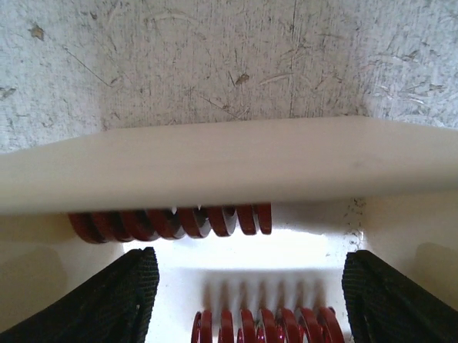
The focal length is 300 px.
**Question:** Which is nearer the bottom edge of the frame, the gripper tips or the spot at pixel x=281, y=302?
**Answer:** the spot at pixel x=281, y=302

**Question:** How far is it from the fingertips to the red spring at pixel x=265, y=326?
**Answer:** 1.0 in

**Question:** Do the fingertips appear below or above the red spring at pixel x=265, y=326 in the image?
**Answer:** above

